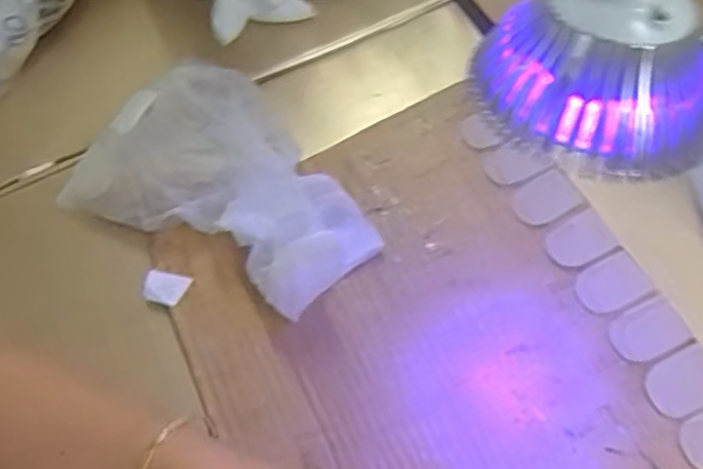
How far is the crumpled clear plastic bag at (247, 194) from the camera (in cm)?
49.5
